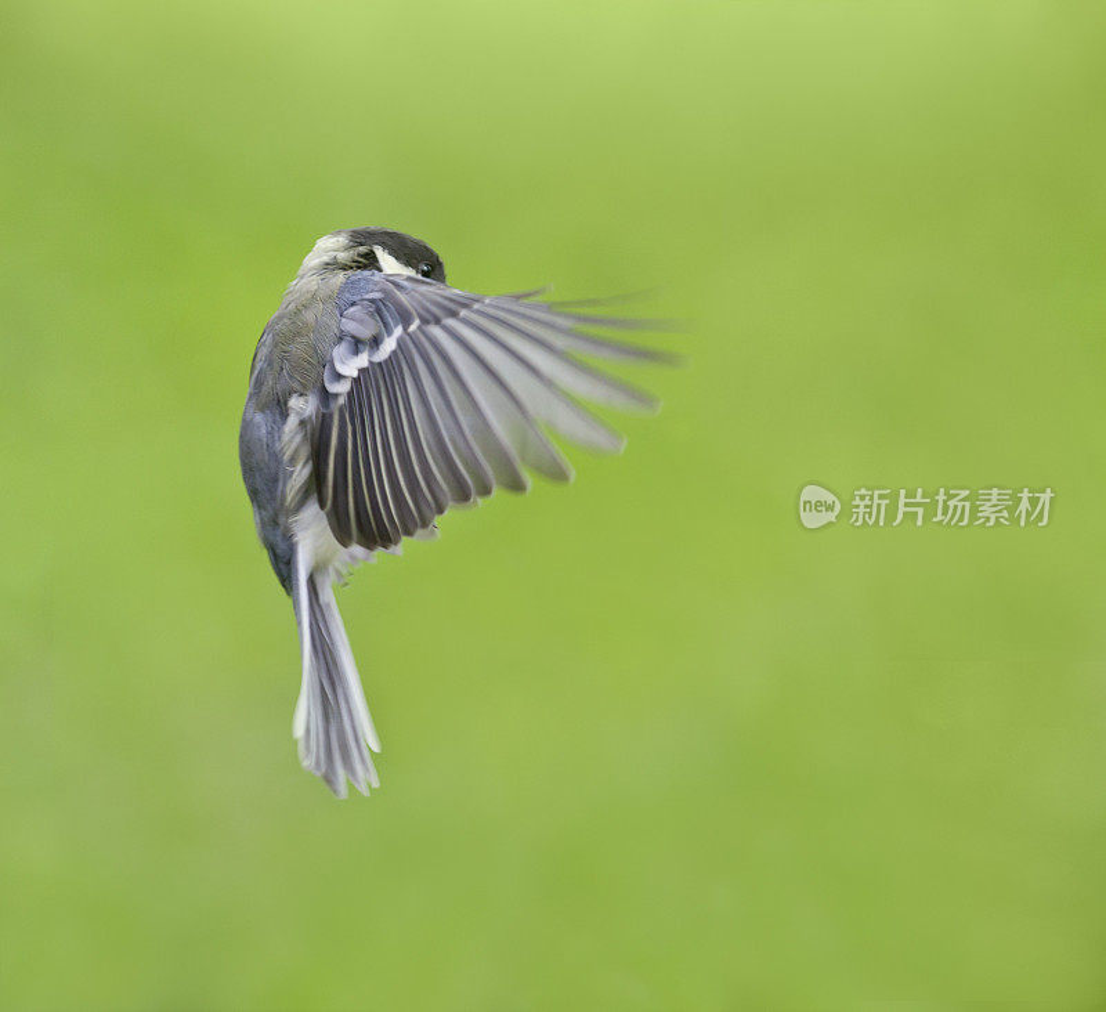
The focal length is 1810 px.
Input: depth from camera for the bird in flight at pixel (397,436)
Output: 42 centimeters
